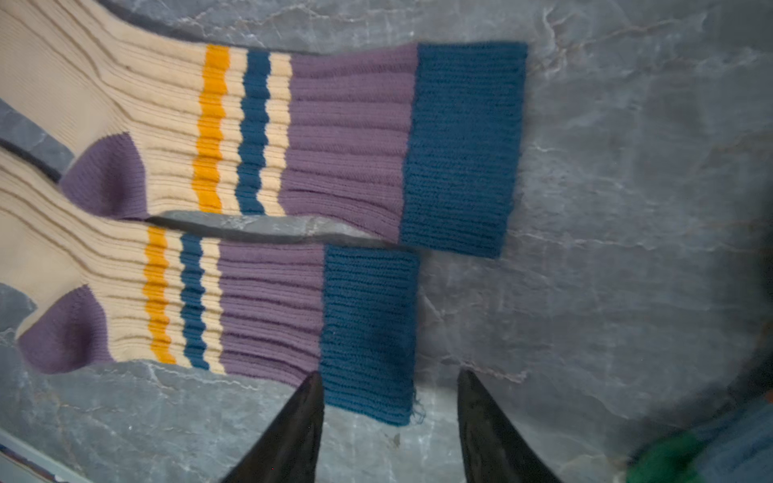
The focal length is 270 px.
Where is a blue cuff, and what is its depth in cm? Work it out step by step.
Pixel: (367, 334)
Endpoints: (365, 415), (372, 249)
Apparent span = sqrt((372 - 365)**2 + (415 - 249)**2) = 166 px
Real span ~ 7.0 cm
Distance from the camera = focal length * real span / apparent span = 270 * 7.0 / 166 = 11.4 cm
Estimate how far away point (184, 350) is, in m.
0.142
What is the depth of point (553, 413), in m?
0.110
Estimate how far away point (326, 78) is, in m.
0.115
